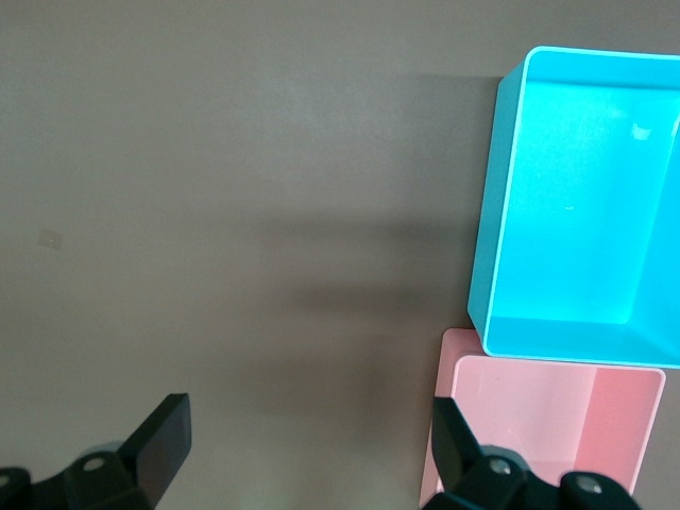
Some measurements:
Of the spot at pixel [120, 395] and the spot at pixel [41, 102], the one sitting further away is the spot at pixel [120, 395].
